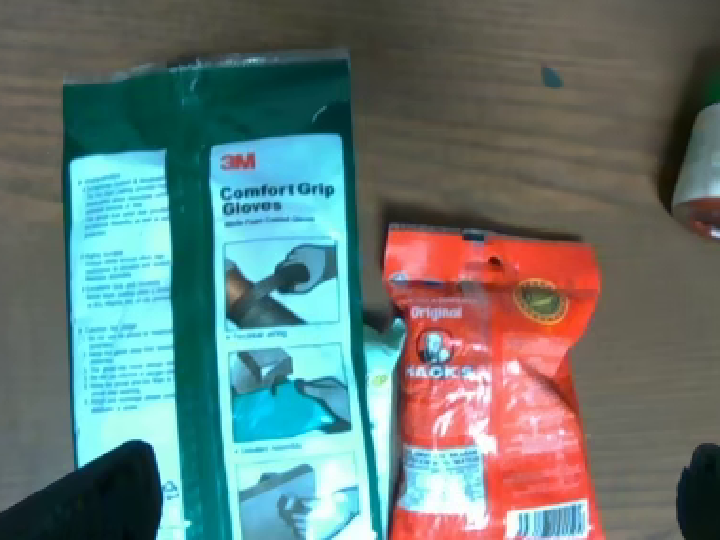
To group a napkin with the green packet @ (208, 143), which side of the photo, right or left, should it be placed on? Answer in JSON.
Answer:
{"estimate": "left"}
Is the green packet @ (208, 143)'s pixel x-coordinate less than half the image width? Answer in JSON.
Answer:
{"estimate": "yes"}
